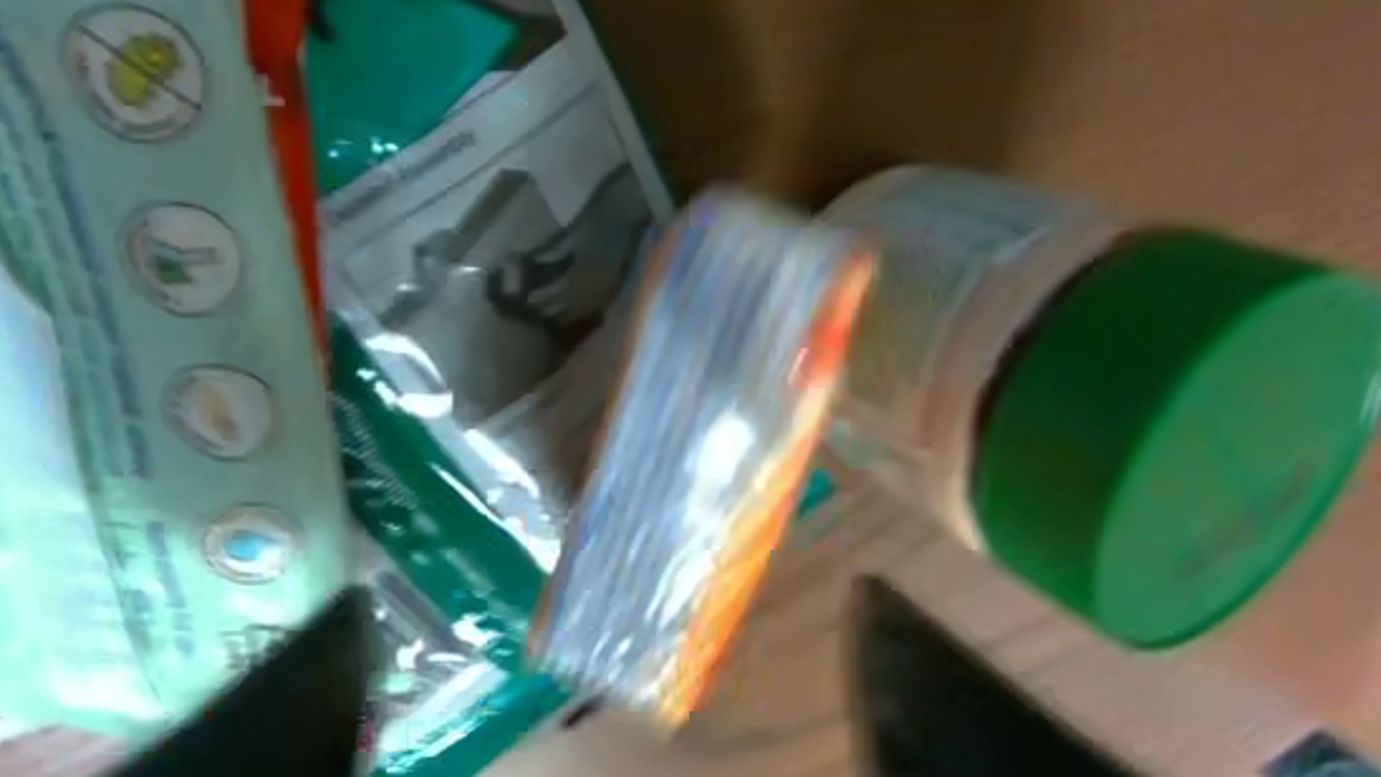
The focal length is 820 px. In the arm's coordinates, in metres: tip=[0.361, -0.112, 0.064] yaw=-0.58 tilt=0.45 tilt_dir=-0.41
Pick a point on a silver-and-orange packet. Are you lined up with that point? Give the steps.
Silver-and-orange packet: pixel (700, 460)
Where the gripper would land: (455, 441)
Gap right in the picture ≈ 0.025 m
Gap up in the picture ≈ 0.011 m (measured parallel to the ground, though from here the point appears below the landing spot)
Picture right, in the arm's axes = (cos(yaw), sin(yaw)) = (cos(-0.58), sin(-0.58)) = (0.836, -0.548)
Picture up, in the arm's axes = (-sin(yaw), cos(yaw)) = (0.548, 0.836)
Move = gap right · picture right + gap up · picture up = 0.025 · (0.836, -0.548) + 0.011 · (0.548, 0.836) = (0.027, -0.005) m
New position = tip + move = (0.361, -0.112) + (0.027, -0.005) = (0.388, -0.117) m
Length of the move = √(0.027² + (-0.005)²) = 0.027 m
Lined up (within 0.02 m)? 0.027 ≥ 0.02, so no
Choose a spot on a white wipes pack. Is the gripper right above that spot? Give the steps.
White wipes pack: pixel (31, 336)
Where the gripper would land: (455, 441)
Gap right in the picture ≈ -0.054 m
Gap up in the picture ≈ 0.036 m
Picture right, in the arm's axes = (cos(yaw), sin(yaw)) = (cos(-0.58), sin(-0.58)) = (0.836, -0.548)
Picture up, in the arm's axes = (-sin(yaw), cos(yaw)) = (0.548, 0.836)
Move = gap right · picture right + gap up · picture up = -0.054 · (0.836, -0.548) + 0.036 · (0.548, 0.836) = (-0.025, 0.060) m
New position = tip + move = (0.361, -0.112) + (-0.025, 0.060) = (0.336, -0.052) m
Length of the move = √((-0.025)² + 0.060²) = 0.065 m
Lined up (within 0.02 m)? 0.065 ≥ 0.02, so no
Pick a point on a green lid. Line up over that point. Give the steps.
Green lid: pixel (1165, 432)
Where the gripper would land: (455, 441)
Gap right in the picture ≈ 0.081 m
Gap up in the picture ≈ 0.017 m
Picture right, in the arm's axes = (cos(yaw), sin(yaw)) = (cos(-0.58), sin(-0.58)) = (0.836, -0.548)
Picture up, in the arm's axes = (-sin(yaw), cos(yaw)) = (0.548, 0.836)
Move = gap right · picture right + gap up · picture up = 0.081 · (0.836, -0.548) + 0.017 · (0.548, 0.836) = (0.077, -0.030) m
New position = tip + move = (0.361, -0.112) + (0.077, -0.030) = (0.438, -0.142) m
Length of the move = √(0.077² + (-0.030)²) = 0.083 m
Lined up already (within 0.02 m)? 0.083 ≥ 0.02, so no
